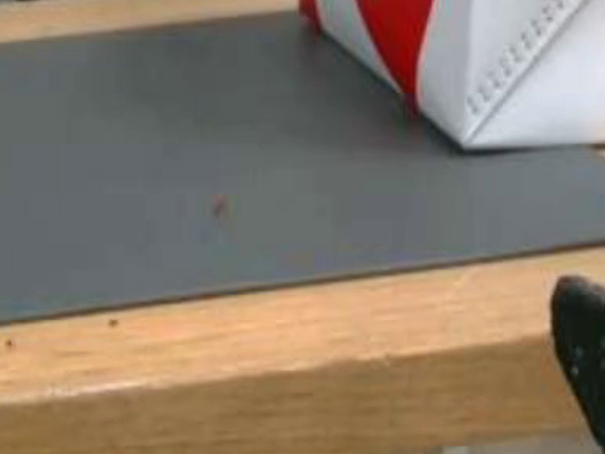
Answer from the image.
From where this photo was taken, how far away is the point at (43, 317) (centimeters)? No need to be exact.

19 cm

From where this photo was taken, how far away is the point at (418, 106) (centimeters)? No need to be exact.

33 cm

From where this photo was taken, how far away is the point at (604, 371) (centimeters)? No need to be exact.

12 cm

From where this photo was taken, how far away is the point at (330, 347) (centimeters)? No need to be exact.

18 cm

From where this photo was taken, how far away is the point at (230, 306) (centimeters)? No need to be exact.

20 cm

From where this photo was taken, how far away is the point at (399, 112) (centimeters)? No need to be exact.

34 cm

